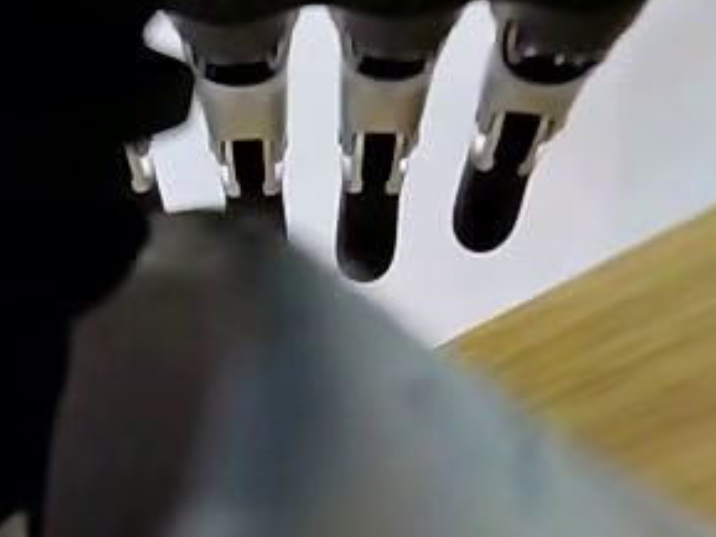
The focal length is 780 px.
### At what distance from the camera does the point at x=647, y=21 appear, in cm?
26.8

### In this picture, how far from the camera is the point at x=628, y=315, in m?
0.192

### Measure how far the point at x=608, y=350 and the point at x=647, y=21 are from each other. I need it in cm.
12.2

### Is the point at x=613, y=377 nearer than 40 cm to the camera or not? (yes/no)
yes

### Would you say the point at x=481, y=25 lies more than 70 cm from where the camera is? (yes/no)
no

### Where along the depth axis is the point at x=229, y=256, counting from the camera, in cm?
10.5

